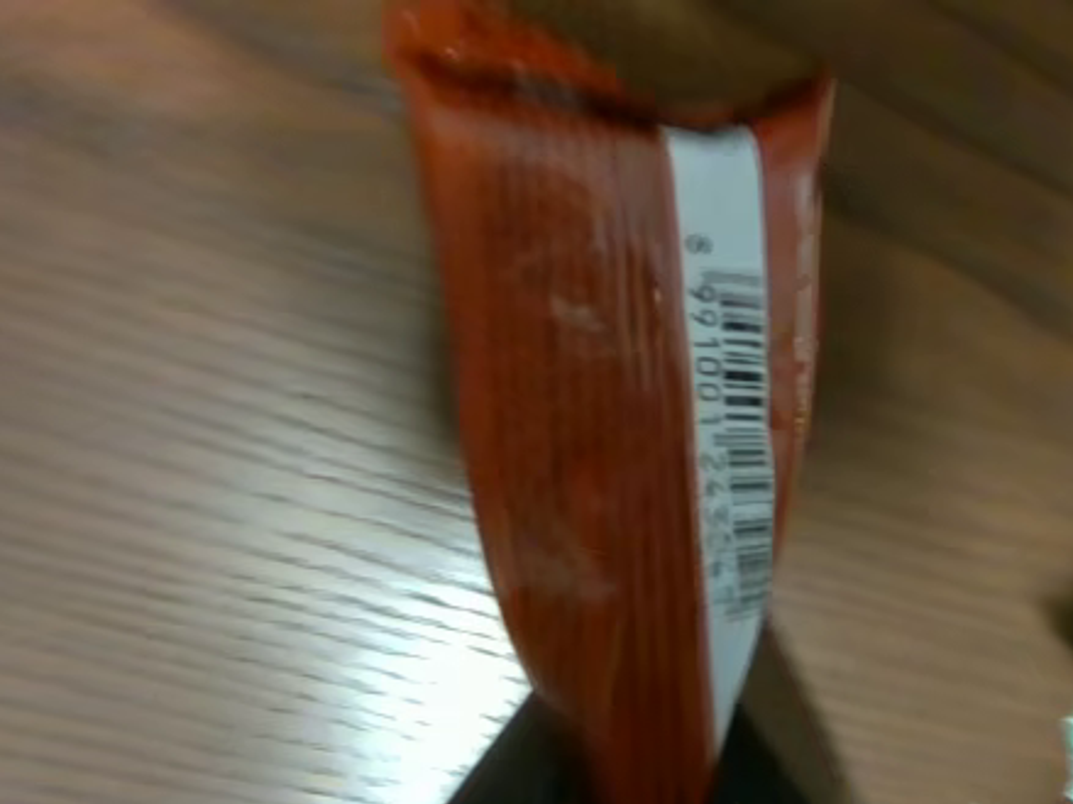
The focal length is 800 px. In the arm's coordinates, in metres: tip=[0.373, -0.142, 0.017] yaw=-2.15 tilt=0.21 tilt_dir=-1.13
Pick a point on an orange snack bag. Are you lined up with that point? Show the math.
Orange snack bag: at (624, 223)
Spot straight below the gripper: (595, 616)
Error right in the picture ≈ 0.000 m
Error up in the picture ≈ 0.057 m
Picture right, in the arm's axes = (cos(yaw), sin(yaw)) = (cos(-2.15), sin(-2.15)) = (-0.547, -0.837)
Picture up, in the arm's axes = (-sin(yaw), cos(yaw)) = (0.837, -0.547)
Move = error right × picture right + error up × picture up = 0.000 × (-0.547, -0.837) + 0.057 × (0.837, -0.547) = (0.048, -0.031) m
New position = tip + move = (0.373, -0.142) + (0.048, -0.031) = (0.421, -0.173) m
Distance to move = √(0.048² + (-0.031)²) = 0.057 m
Lined up (within 0.02 m)? 0.057 ≥ 0.02, so no
